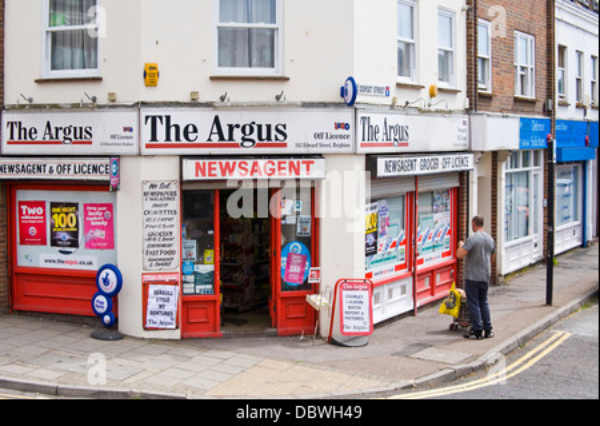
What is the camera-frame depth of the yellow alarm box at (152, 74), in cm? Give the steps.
Opposite edges: (151, 63), (151, 87)
Actual size parallel to the image plane: about 37.0 cm
Apparent size = 87 - 63 = 24 px
Focal length: about 690 px
Distance from the camera = focal length * actual size / apparent size = 690 * 37.0 / 24 = 1063.8 cm
